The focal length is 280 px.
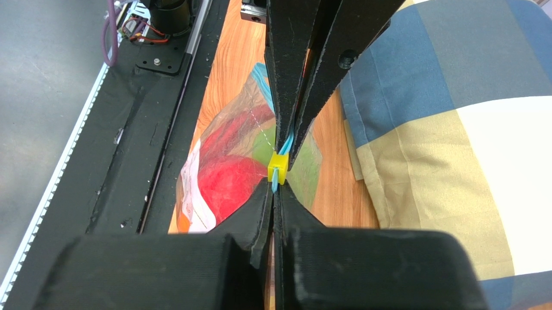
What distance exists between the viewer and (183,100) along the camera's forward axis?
0.457 m

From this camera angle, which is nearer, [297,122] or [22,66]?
[297,122]

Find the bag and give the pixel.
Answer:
(227, 187)

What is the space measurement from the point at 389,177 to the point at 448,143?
0.083 m

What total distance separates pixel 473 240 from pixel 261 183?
0.292 meters

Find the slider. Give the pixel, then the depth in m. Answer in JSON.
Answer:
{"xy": [279, 168], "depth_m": 0.132}

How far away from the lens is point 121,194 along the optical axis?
14.93 inches

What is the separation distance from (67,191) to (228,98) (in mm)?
263

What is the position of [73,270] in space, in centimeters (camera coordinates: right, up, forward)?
(-2.3, -1.4, 3.2)

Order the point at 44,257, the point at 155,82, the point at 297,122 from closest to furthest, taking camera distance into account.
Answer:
the point at 297,122 → the point at 44,257 → the point at 155,82

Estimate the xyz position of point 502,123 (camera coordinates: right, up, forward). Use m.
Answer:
(0.275, 0.036, 0.329)

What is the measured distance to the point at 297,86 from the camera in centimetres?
13.2

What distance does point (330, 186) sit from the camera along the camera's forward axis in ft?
1.415

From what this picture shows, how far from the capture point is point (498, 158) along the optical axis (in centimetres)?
31.9

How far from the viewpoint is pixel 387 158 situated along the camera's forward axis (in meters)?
0.386

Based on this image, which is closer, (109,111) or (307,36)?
(307,36)

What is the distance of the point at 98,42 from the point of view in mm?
457

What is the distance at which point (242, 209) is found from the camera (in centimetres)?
10.2

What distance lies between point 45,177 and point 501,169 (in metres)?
0.572
